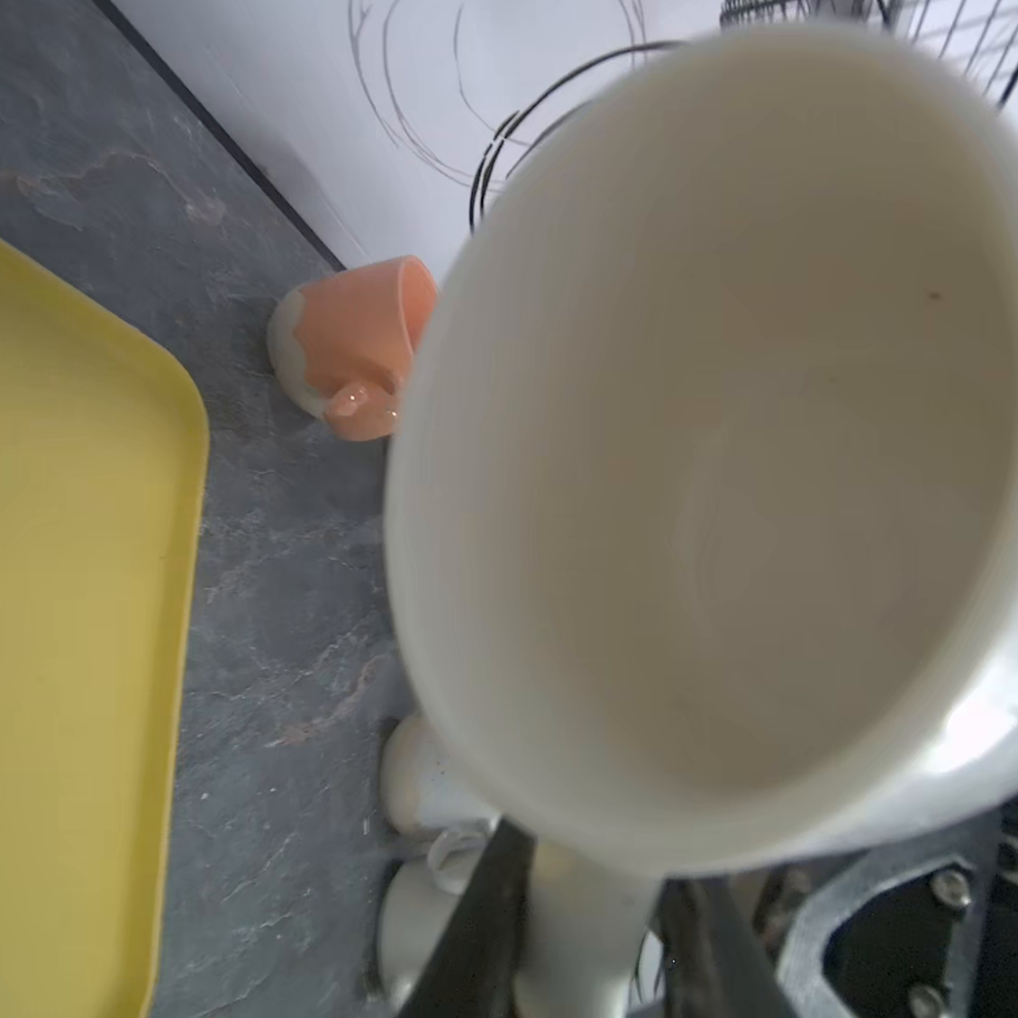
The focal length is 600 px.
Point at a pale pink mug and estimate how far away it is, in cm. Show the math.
Pixel: (350, 322)
Opposite edges: (318, 416), (367, 266)
Size in the image = √((367 - 318)² + (416 - 266)²) = 158 px
Real size ≈ 9.3 cm
Depth = focal length × real size / size in the image = 600 × 9.3 / 158 = 35.3 cm
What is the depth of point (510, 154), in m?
0.468
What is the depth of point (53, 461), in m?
0.232
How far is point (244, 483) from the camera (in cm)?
33.7
